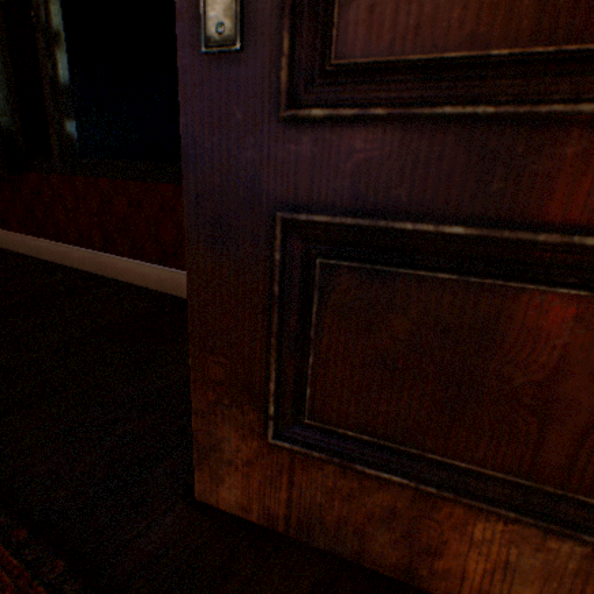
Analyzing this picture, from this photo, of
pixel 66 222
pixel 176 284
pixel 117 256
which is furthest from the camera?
pixel 66 222

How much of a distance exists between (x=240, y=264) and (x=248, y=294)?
59mm

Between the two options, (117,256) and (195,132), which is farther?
(117,256)

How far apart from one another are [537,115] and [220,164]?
1.55 ft

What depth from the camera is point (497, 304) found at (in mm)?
676

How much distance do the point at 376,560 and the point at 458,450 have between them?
34 centimetres

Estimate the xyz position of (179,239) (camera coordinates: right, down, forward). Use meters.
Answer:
(-0.67, -0.32, 2.43)

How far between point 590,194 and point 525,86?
0.53 ft

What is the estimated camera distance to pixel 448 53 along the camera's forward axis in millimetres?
616

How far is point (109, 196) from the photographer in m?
2.65

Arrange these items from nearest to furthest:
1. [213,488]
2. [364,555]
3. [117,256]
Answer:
[364,555]
[213,488]
[117,256]

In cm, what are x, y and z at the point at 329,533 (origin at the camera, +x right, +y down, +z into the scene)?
(7, 51, 92)

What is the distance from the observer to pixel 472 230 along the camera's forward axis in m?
0.66

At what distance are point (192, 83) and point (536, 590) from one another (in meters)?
1.07

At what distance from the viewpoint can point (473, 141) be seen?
64cm

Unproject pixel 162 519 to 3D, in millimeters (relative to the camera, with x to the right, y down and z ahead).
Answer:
(-319, 528, 971)

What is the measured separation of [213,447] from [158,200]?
5.96 feet

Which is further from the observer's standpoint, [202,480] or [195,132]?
[202,480]

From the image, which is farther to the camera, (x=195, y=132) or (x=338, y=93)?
(x=195, y=132)

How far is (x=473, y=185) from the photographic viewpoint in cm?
65

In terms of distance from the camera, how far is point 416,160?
67 centimetres

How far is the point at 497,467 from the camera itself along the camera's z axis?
0.74 meters

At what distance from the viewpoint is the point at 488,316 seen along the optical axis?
685mm
